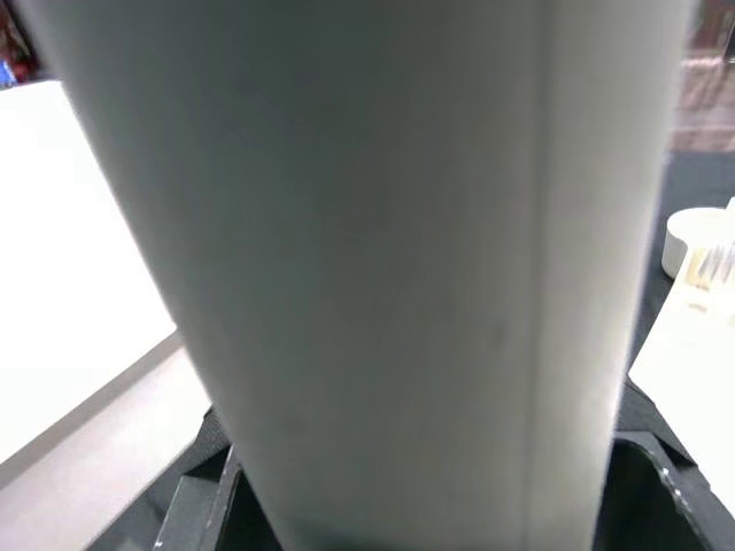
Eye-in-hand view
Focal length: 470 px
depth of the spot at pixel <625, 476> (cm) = 6.4
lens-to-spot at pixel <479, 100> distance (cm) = 3.4
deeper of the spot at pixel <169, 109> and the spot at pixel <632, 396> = spot at pixel <632, 396>
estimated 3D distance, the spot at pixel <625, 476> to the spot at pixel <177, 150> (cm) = 7.0
